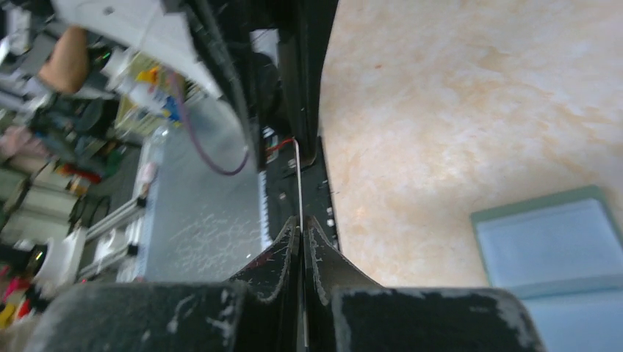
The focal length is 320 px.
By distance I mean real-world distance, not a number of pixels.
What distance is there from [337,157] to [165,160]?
0.532 m

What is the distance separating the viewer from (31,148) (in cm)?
304.2

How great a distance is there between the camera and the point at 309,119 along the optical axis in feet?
0.458

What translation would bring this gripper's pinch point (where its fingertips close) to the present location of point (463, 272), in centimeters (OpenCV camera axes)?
(15.3, 7.2, 15.9)

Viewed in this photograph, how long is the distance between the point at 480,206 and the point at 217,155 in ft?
1.646

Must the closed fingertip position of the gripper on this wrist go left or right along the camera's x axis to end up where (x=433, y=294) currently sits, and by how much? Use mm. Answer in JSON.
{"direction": "right", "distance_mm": 17}

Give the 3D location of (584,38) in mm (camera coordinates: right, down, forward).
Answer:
(274, -141, 316)

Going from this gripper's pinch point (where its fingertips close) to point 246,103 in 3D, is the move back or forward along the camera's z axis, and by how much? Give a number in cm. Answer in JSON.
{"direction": "back", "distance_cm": 2.4}

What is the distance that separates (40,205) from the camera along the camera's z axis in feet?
10.568

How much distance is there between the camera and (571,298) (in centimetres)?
24.5

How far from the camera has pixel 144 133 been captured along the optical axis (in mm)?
907

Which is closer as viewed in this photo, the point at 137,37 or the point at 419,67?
the point at 137,37

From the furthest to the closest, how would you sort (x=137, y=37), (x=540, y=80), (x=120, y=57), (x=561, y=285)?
(x=120, y=57)
(x=137, y=37)
(x=540, y=80)
(x=561, y=285)

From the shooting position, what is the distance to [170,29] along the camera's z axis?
37.5cm

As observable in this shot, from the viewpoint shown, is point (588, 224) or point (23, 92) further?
point (23, 92)

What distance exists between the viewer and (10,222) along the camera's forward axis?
300.9cm

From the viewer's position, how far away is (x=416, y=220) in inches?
14.05

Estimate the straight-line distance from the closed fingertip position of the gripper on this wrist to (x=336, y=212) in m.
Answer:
0.283

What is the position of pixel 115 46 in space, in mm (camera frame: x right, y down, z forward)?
(-751, -505, 1203)

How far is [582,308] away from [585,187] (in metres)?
0.102

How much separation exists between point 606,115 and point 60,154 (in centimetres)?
404.4

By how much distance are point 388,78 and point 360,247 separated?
0.243 metres

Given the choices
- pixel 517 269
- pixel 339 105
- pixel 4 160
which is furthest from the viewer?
pixel 4 160

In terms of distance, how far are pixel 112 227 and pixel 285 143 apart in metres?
0.604

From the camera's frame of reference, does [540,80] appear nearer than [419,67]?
Yes

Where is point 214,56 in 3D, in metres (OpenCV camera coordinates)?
(-0.047, -0.058, 0.151)

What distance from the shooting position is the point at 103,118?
96.02 inches
